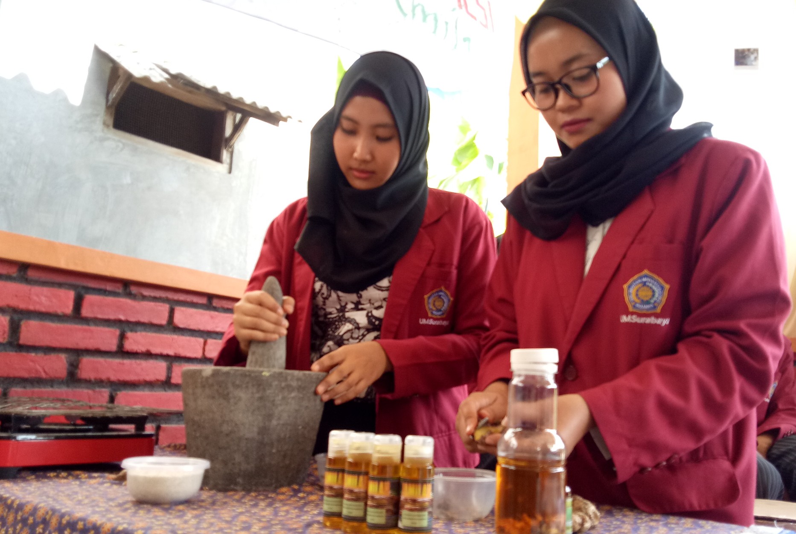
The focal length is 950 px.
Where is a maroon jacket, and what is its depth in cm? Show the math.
Pixel: (406, 316)
Edge pixels: (285, 211), (473, 378)
Span in pixels = sqrt((473 - 285)**2 + (378 - 211)**2) = 251 px
True span ~ 42.9 cm
Distance from the camera = focal length * true span / span in pixels = 950 * 42.9 / 251 = 162.4 cm
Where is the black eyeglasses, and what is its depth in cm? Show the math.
Pixel: (567, 82)
Edge pixels: (528, 101), (610, 59)
Span in pixels = sqrt((610 - 528)**2 + (101 - 59)**2) = 92 px
True span ~ 13.3 cm
Distance from the camera = focal length * true span / span in pixels = 950 * 13.3 / 92 = 137.3 cm
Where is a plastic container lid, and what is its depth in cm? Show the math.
Pixel: (534, 361)
Edge pixels: (511, 360), (557, 361)
Span in pixels = sqrt((557 - 511)**2 + (361 - 360)**2) = 46 px
True span ~ 4.9 cm
Distance from the camera = focal length * true span / span in pixels = 950 * 4.9 / 46 = 101.2 cm
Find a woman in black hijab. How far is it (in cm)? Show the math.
Pixel: (375, 268)
Edge pixels: (365, 55), (381, 430)
Span in pixels = sqrt((381 - 365)**2 + (430 - 55)**2) = 375 px
True span ~ 64.8 cm
Distance from the camera = focal length * true span / span in pixels = 950 * 64.8 / 375 = 164.2 cm
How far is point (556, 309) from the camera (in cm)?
135.7
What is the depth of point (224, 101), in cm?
218.6
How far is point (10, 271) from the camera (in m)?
1.852
